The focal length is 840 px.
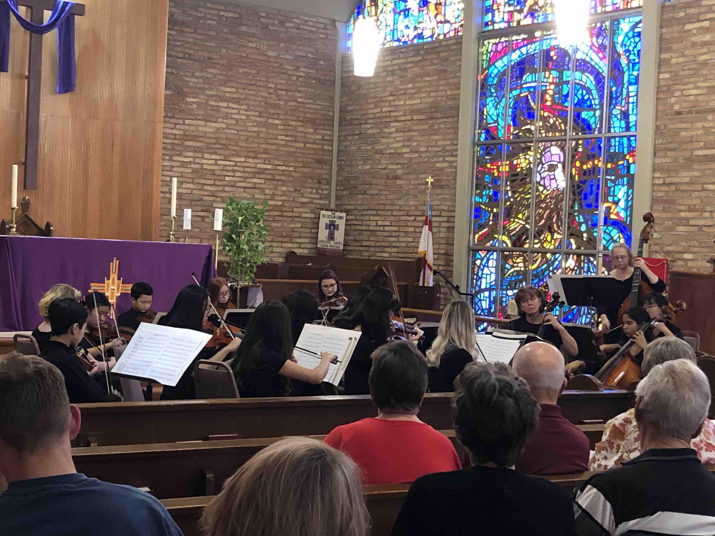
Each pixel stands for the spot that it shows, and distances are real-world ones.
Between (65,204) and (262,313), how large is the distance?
517cm

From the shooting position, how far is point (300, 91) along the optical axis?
12.2 m

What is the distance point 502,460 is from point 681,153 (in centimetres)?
801

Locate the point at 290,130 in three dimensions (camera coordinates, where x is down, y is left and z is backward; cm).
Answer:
(-199, 97, -1221)

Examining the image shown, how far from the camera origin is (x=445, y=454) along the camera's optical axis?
259 cm

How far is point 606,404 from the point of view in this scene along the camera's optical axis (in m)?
4.51

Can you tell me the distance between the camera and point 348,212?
12.4m

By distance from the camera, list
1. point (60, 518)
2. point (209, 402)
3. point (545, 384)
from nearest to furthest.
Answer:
point (60, 518) → point (545, 384) → point (209, 402)

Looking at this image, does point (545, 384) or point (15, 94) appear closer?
point (545, 384)

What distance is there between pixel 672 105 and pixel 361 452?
7.90m

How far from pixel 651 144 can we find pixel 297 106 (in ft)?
16.8

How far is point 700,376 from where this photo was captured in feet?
7.61

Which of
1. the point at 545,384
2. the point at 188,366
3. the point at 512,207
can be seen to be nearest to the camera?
the point at 545,384

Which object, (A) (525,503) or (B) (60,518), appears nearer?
(B) (60,518)

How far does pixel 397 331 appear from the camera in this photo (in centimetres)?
568

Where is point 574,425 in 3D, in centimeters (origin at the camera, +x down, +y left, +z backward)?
(58, -80, -312)

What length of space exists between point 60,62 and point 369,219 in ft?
16.8

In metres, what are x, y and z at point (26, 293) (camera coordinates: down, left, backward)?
(0.21, 2.69, -6.84)

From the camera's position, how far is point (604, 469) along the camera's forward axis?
2.89m

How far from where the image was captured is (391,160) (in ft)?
39.2

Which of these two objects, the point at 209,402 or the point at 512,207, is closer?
the point at 209,402

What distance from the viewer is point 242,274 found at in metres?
9.36

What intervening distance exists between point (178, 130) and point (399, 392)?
369 inches
